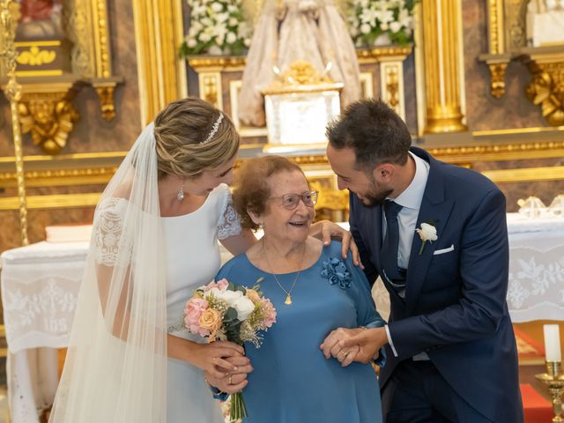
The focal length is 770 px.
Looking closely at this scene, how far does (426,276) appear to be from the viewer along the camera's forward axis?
2.88 meters

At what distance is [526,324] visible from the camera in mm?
7082

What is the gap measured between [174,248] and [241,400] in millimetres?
697

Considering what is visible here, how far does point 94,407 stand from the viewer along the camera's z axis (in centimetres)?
294

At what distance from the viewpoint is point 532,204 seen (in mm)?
4969

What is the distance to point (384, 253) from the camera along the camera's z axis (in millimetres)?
2975

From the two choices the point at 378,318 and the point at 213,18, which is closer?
the point at 378,318

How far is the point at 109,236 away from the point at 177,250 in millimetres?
366

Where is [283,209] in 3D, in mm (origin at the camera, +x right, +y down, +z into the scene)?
(5, -8, 2791)

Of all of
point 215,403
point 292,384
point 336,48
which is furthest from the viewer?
point 336,48

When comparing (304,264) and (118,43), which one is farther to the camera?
(118,43)

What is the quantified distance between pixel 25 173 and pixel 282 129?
2634mm

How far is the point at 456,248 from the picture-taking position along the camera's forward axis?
285 centimetres

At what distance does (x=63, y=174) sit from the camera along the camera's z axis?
7.48 metres

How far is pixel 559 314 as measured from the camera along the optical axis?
14.4ft

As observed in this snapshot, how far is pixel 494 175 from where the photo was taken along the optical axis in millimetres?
7367

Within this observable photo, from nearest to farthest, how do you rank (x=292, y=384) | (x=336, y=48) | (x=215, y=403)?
1. (x=292, y=384)
2. (x=215, y=403)
3. (x=336, y=48)

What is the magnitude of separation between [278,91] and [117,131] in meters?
1.95

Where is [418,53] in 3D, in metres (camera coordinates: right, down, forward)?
(1.32, -1.53, 7.50)

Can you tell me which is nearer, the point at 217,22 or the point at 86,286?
the point at 86,286

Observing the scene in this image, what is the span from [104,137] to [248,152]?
1.57 metres

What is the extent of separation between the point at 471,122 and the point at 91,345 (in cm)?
538

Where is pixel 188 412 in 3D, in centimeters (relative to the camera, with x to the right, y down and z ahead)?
(-38, 81, 313)
